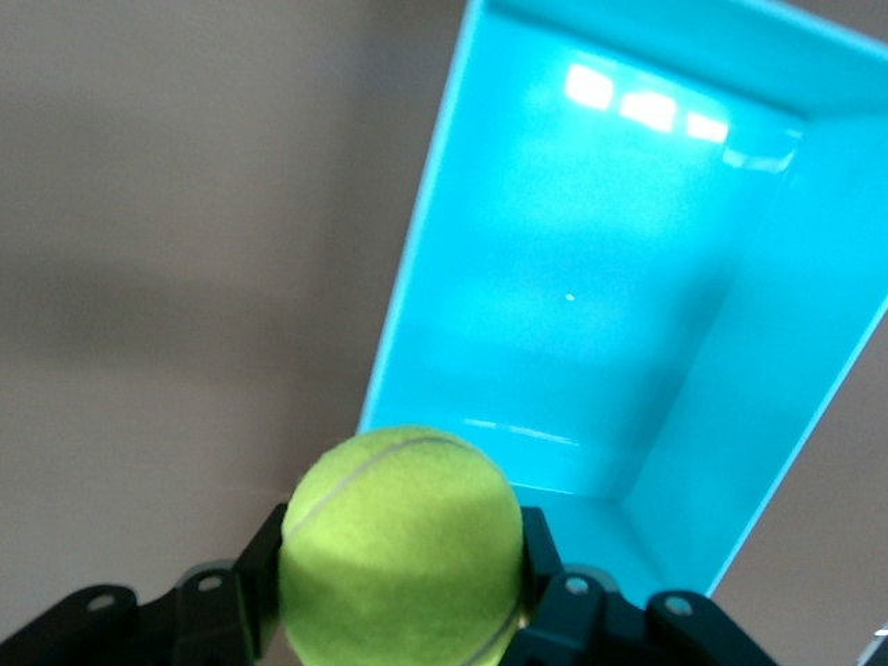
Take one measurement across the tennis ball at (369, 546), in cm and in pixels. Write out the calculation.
Real size ≈ 5.9 cm
Endpoints: (282, 546), (522, 546)
Apparent size = 522 − 282 = 240 px
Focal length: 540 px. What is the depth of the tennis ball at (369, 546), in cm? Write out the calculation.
Depth = focal length × real size / apparent size = 540 × 5.9 / 240 = 13.3 cm
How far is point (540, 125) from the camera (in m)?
0.310
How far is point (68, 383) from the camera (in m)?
0.335
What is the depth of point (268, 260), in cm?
32.1
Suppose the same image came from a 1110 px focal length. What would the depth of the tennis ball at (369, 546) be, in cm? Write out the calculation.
Depth = focal length × real size / apparent size = 1110 × 5.9 / 240 = 27.3 cm
